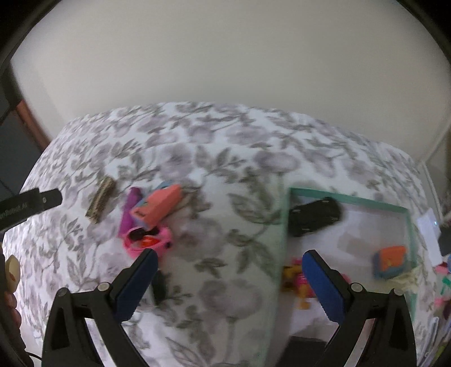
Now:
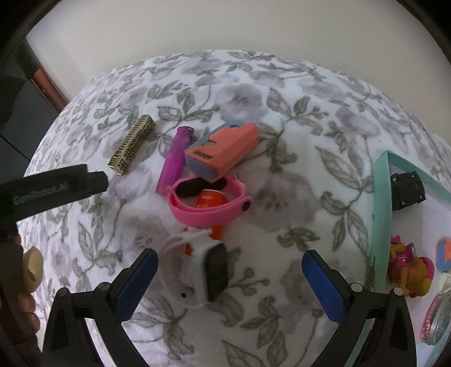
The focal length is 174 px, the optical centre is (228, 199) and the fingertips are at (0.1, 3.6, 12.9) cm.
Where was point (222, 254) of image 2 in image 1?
[159, 277]
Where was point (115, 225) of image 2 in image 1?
[93, 259]
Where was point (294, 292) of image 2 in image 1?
[210, 302]
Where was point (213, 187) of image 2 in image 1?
[150, 233]
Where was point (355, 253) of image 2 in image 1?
[258, 274]
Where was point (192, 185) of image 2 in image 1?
[137, 232]
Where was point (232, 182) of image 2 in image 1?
[162, 229]
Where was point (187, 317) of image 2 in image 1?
[142, 320]
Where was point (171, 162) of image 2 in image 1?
[126, 215]
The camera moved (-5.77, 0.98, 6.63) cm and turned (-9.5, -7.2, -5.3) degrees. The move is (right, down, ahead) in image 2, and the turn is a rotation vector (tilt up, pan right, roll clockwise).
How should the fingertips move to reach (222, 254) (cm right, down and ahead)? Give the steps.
Match in image 1: (159, 277)
Lens distortion: too large to triangulate
Depth ≈ 11.9 cm
Right of the camera = (x - centre x) × depth / focal length = (222 - 228) × 11.9 / 174 = -0.4 cm
Down from the camera = (y - centre y) × depth / focal length = (254 - 199) × 11.9 / 174 = 3.8 cm
From the fingertips = (right, down, depth) - fingertips = (-0.4, 3.8, 11.9) - (0.1, 3.6, 12.9) = (-0.5, 0.2, -1.0) cm
Between the fingers? yes
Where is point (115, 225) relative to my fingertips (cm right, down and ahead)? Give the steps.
Match in image 1: (93, 259)
Lens distortion: too large to triangulate
Depth ≈ 15.0 cm
Right of the camera ≈ -11.7 cm
Down from the camera ≈ 2.7 cm
From the fingertips = (right, down, depth) - fingertips = (-11.7, 2.7, 15.0) - (0.1, 3.6, 12.9) = (-11.8, -0.9, 2.1) cm
Between the fingers? no
